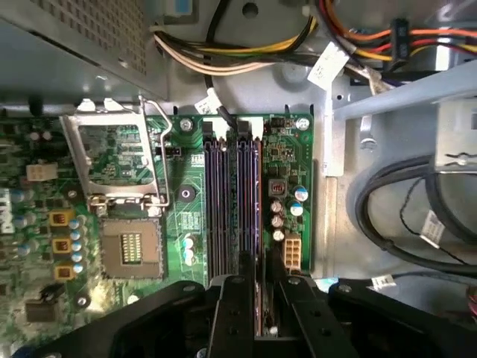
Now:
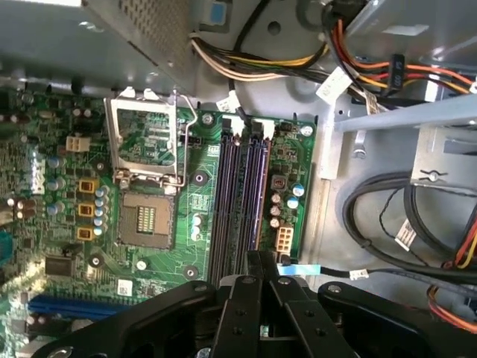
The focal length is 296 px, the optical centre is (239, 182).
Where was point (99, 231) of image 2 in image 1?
[80, 268]
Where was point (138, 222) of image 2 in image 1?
[123, 252]
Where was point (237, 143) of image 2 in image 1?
[223, 148]
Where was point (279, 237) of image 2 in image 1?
[286, 251]
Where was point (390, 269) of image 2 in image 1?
[420, 272]
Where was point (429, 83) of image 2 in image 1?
[440, 48]
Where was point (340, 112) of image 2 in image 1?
[338, 97]
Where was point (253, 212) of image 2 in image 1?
[251, 225]
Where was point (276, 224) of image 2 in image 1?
[281, 237]
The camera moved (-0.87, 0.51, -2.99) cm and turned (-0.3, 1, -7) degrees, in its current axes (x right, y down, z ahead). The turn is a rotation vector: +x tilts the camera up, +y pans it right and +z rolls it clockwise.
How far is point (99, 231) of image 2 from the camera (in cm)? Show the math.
In image 1: (80, 268)
Lens distortion: small
Without the rotation = (80, 268) rotated by (0.3, -1, 7) degrees = (64, 247)
Shift in x = 64 − 99 = -35 px
Pixels from centre = 64 − 239 = -175 px
Depth = (focal length × move right − pixels from centre × move ahead) ÷ shift = (296 × (-0.87) − (-175) × (-2.99)) ÷ (-35) = (-257.52 − 523.25) ÷ (-35) = -780.77 ÷ (-35) = 22.3 cm
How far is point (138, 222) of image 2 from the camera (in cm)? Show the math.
In image 1: (123, 252)
Lens distortion: small
Without the rotation = (123, 252) rotated by (0.3, -1, 7) degrees = (109, 236)
Shift in x = 109 − 138 = -29 px
Pixels from centre = 109 − 239 = -130 px
Depth = (focal length × move right − pixels from centre × move ahead) ÷ shift = (296 × (-0.87) − (-130) × (-2.99)) ÷ (-29) = (-257.52 − 388.7) ÷ (-29) = -646.22 ÷ (-29) = 22.3 cm
